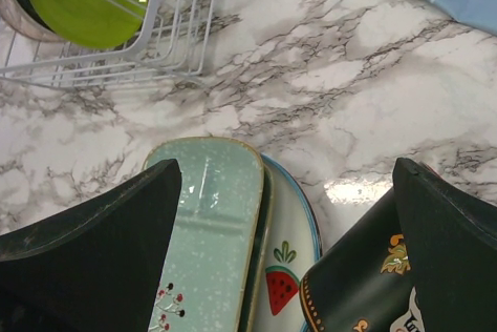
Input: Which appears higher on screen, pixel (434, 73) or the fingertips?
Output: pixel (434, 73)
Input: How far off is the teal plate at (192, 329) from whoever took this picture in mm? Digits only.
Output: 327
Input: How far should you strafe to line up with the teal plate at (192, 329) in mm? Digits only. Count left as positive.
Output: 81
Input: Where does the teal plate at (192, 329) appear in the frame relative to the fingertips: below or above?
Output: below
